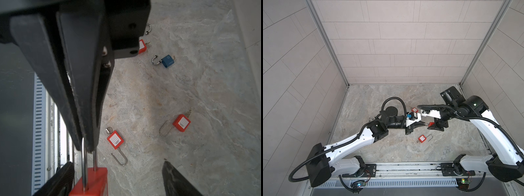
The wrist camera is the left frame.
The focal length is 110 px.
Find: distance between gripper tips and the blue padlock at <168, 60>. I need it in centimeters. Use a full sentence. The gap between the jaw tips and the blue padlock at <168, 60> is about 44.0 cm.
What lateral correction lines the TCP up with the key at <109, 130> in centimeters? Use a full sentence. Lining my fingers up with the key at <109, 130> takes a sideways move of 1.8 cm to the left.
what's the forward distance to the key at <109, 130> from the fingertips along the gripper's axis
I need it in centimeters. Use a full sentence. The forward offset of the key at <109, 130> from the gripper's fingertips along the gripper's axis is 24.9 cm.
